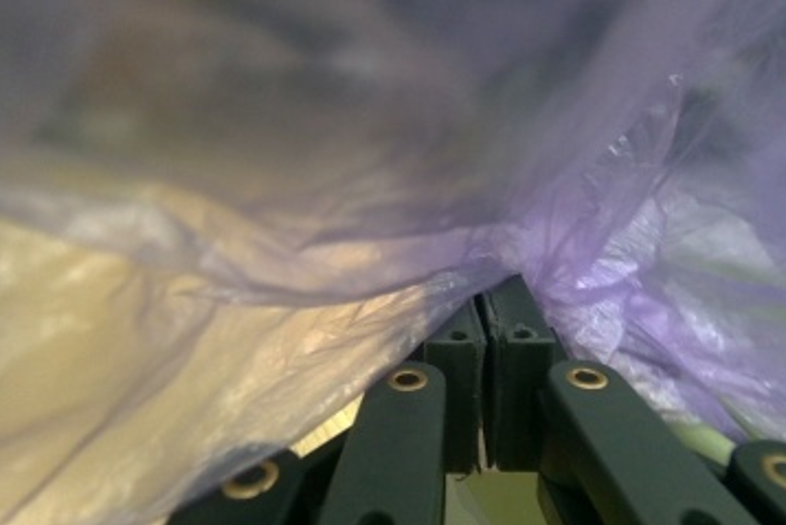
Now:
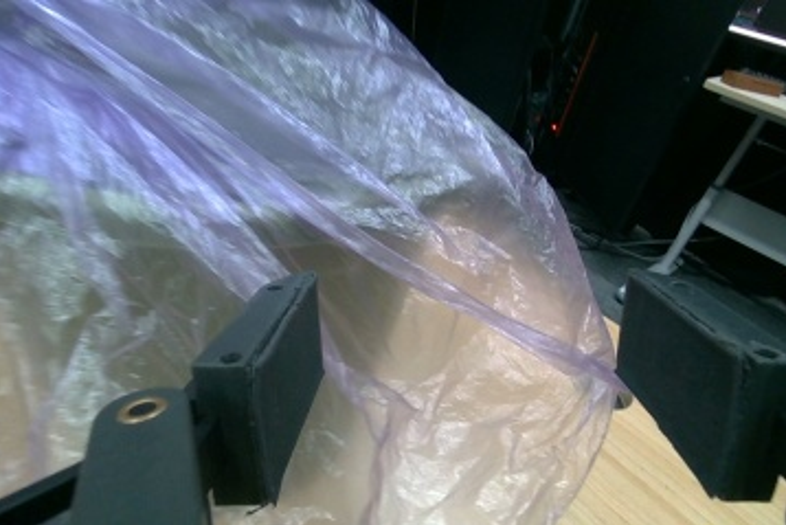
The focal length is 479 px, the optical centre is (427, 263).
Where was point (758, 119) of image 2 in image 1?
out of view
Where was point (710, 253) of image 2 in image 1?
out of view
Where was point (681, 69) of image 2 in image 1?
out of view
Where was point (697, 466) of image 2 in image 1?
on the gripper
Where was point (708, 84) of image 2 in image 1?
out of view
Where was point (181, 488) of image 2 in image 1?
on the gripper
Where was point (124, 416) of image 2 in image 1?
on the gripper
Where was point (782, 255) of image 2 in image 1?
out of view
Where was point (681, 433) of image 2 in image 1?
on the gripper
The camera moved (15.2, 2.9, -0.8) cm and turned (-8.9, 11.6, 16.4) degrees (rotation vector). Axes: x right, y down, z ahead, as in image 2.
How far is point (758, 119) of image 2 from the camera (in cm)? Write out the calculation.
In image 1: out of view, so can't triangulate
Depth ≈ 149.2 cm
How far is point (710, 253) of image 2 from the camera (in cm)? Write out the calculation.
In image 1: out of view, so can't triangulate
Depth ≈ 190.9 cm
